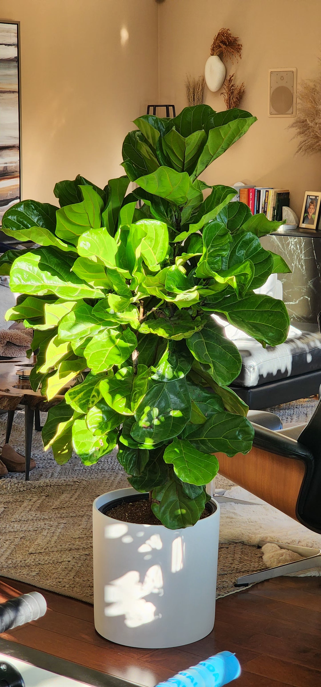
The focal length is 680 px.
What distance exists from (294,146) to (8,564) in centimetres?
429

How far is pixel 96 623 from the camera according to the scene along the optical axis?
1897 mm

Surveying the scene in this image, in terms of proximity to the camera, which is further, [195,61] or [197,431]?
[195,61]

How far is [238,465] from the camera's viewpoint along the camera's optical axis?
228cm

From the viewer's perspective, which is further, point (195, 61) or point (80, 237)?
point (195, 61)

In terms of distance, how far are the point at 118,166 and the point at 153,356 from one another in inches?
182

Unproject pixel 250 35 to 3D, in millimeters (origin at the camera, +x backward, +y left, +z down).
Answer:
(-5633, -744, -2552)

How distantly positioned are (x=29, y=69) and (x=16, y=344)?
7.84 feet

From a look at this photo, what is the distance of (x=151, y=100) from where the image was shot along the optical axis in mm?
6320

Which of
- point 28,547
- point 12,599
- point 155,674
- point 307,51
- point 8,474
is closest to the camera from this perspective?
point 12,599

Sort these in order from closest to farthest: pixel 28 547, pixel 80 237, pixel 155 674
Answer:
pixel 80 237 < pixel 155 674 < pixel 28 547

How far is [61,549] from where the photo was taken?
2465 mm

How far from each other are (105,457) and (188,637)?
5.76 ft

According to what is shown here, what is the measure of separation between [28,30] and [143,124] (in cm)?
430

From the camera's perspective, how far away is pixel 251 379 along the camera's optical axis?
357 centimetres

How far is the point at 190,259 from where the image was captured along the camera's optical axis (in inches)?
67.7

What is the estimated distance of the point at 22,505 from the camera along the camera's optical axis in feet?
9.40

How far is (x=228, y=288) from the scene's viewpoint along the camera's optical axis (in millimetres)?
1568

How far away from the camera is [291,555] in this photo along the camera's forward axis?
2410mm

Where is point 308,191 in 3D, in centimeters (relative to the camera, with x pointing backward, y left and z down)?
(-547, -119, -122)

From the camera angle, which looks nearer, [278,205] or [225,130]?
[225,130]

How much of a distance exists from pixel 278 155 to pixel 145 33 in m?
1.71

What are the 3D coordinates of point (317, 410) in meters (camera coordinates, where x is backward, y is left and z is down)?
(-1.93, -0.45, 0.19)
